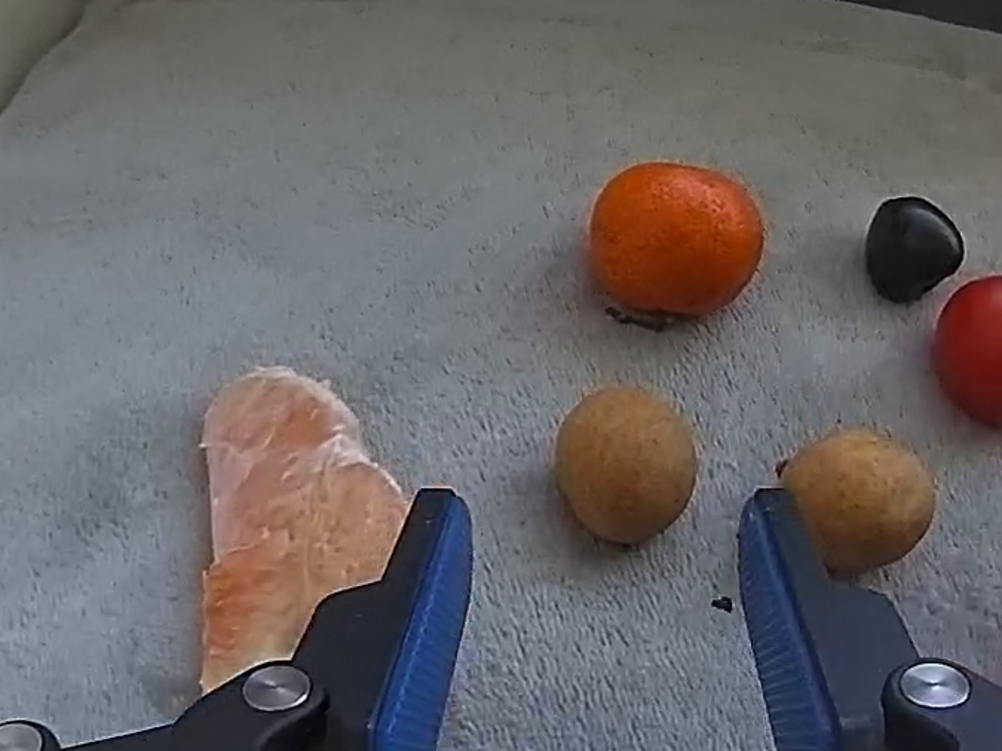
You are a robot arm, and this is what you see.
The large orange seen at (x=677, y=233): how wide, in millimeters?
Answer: 36 mm or so.
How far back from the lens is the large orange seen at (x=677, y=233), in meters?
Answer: 0.181 m.
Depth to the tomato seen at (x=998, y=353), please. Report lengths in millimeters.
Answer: I'd say 181 mm.
